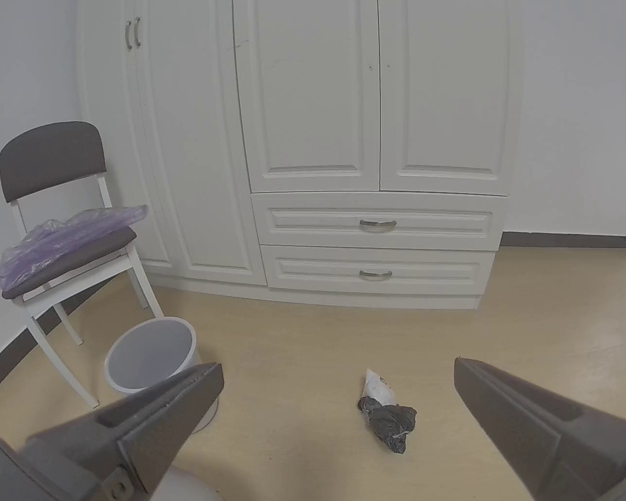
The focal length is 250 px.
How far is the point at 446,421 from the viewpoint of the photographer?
499 mm

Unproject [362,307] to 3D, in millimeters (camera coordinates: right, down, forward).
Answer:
(182, 212, 920)

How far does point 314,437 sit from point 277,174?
712mm

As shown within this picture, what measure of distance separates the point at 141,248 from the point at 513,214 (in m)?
1.871

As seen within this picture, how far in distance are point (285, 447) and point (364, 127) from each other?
2.704 ft

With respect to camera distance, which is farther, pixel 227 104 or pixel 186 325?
pixel 227 104

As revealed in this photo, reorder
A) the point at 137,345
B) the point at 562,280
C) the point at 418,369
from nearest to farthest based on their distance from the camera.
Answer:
the point at 137,345 → the point at 418,369 → the point at 562,280

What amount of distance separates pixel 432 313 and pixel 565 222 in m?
1.103

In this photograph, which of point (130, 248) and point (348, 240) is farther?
point (348, 240)

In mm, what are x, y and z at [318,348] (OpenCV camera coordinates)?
(15, 310, 777)

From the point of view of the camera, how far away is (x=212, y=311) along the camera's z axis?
0.975 meters

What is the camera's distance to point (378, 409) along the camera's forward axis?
49.7 centimetres

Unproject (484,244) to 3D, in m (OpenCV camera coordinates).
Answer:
(0.540, -0.016, 0.689)

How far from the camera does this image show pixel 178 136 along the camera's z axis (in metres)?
0.739

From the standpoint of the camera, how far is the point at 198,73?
0.626 metres

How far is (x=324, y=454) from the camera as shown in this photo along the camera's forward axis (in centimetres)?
48.2

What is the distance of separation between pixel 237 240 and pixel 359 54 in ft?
2.287

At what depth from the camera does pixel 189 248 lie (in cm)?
95.9

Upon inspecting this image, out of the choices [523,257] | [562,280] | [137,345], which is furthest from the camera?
[523,257]

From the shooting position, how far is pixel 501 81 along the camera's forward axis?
0.467 m

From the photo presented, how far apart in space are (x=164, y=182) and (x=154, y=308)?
44.8 cm

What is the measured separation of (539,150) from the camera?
911 mm

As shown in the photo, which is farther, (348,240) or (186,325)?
(348,240)
